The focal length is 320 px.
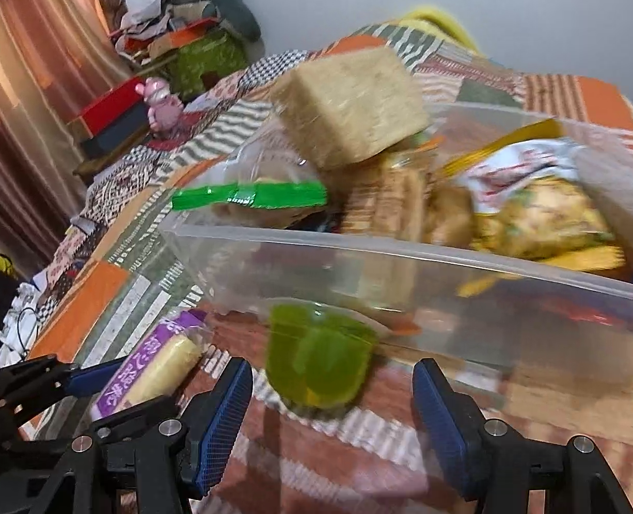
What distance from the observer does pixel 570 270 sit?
77 mm

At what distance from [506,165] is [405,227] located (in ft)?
0.179

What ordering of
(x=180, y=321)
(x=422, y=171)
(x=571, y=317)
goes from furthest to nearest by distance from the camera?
(x=180, y=321) → (x=422, y=171) → (x=571, y=317)

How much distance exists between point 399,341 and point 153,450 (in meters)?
0.116

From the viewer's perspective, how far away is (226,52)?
1.362 meters

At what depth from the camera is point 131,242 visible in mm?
307

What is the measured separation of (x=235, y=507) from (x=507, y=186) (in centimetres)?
18.0

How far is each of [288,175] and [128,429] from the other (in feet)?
0.482

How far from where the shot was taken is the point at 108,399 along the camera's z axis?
147 millimetres

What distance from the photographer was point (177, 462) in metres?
0.061

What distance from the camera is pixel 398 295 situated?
0.384 ft

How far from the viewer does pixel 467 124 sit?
19.0 cm

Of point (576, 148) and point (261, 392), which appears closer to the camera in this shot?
point (576, 148)

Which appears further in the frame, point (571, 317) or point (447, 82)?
point (447, 82)

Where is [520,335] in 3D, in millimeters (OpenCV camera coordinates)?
(82, 30, 107)

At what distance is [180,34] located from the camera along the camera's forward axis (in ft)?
3.683

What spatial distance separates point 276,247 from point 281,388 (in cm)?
5.9

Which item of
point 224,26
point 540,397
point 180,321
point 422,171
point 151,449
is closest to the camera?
point 151,449

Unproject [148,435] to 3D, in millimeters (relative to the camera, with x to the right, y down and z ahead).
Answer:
(-45, 46, 66)

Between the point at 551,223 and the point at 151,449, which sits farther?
the point at 551,223

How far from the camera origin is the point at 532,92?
1.339 feet

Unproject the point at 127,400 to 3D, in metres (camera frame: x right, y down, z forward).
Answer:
(-0.108, 0.078, 0.144)

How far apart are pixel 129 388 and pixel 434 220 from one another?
7.52 inches
